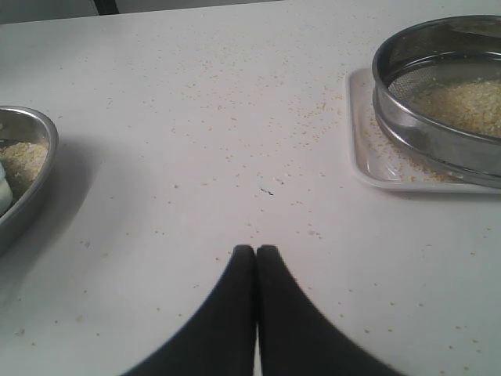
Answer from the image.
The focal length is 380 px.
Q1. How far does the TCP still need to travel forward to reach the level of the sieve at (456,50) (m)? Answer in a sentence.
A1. In the pointing direction, the distance still to close between the jaws and the sieve at (456,50) is 0.332 m.

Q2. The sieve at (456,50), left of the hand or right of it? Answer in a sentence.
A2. Relative to the gripper, the sieve at (456,50) is on the right.

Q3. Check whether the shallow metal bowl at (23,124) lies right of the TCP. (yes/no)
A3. no

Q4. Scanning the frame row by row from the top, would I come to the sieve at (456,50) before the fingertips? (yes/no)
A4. Yes.

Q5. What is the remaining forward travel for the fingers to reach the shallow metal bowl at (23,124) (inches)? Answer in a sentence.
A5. Only counting the approach direction, the shallow metal bowl at (23,124) is forward of the fingertip plane by 11.2 in.

